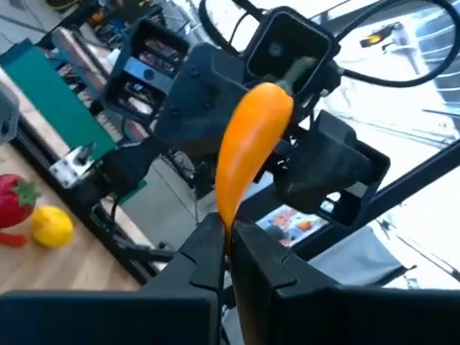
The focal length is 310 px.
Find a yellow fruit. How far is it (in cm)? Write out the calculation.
Position in the image: (51, 221)
Endpoints: (51, 206), (51, 247)
Apparent size = 247 - 206 = 41 px
True size ≈ 6.1 cm
Depth = focal length * true size / apparent size = 310 * 6.1 / 41 = 46.1 cm
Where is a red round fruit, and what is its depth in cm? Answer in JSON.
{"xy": [9, 195], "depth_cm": 38.9}
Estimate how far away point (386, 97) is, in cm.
336.8
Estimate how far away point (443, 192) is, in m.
3.29
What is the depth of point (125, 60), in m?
0.18
